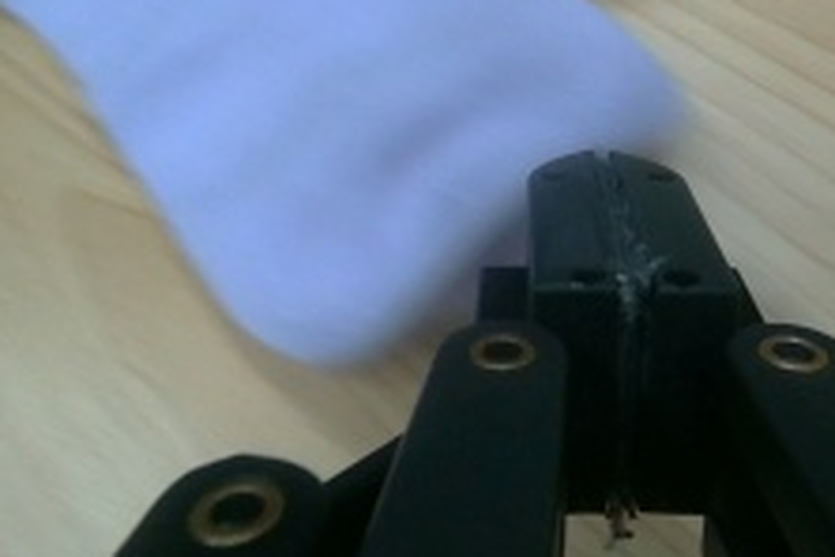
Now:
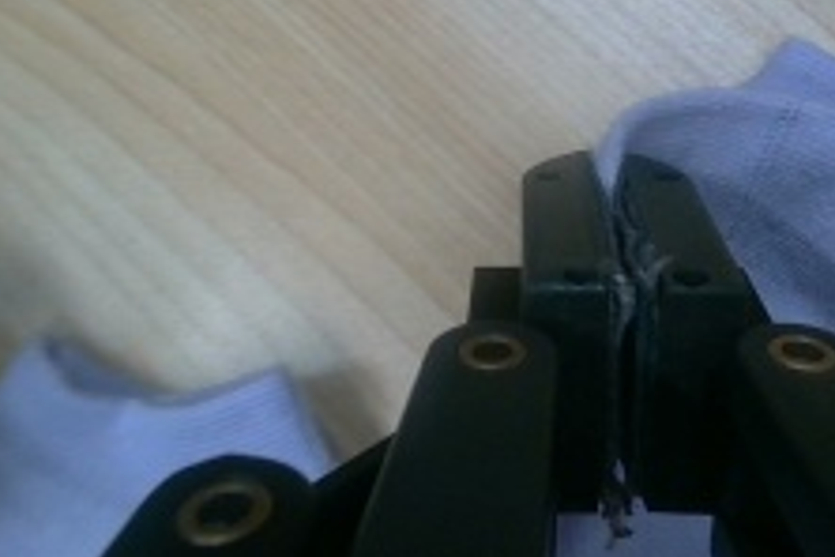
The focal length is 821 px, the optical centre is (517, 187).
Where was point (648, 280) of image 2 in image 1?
on the gripper
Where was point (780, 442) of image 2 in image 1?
on the gripper
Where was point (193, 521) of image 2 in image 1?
on the gripper
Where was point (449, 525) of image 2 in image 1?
on the gripper
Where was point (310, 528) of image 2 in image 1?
on the gripper
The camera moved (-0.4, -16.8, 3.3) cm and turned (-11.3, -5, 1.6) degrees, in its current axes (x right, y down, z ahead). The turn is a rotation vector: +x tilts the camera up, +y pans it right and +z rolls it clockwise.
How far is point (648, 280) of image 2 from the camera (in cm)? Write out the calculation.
Same point in image 1: it moves with the camera, so can't triangulate
Depth ≈ 8.3 cm
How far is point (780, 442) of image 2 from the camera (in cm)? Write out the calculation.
Same point in image 1: it moves with the camera, so can't triangulate
Depth ≈ 6.4 cm
